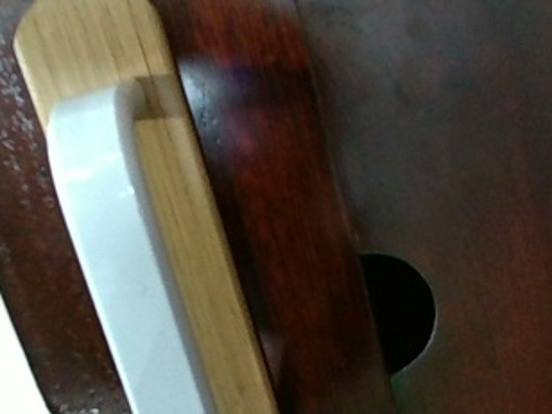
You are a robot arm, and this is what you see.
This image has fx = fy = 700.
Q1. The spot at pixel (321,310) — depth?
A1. ~0.149 m.

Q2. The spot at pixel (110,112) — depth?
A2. ~0.107 m.

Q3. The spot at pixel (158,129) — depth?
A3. ~0.123 m.

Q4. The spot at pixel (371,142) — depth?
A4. ~0.203 m.

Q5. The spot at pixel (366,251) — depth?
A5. ~0.209 m.

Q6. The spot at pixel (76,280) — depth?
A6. ~0.143 m.

